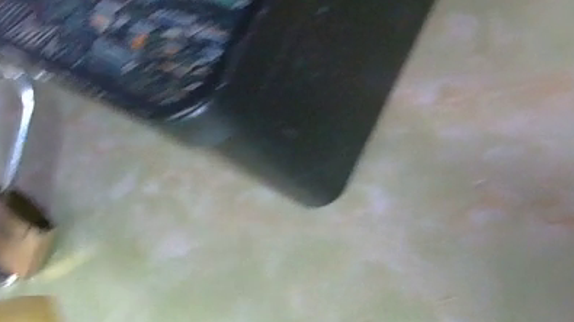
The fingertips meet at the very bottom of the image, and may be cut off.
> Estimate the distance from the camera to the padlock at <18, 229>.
0.218 m
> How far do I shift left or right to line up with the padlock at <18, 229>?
left: 0.115 m
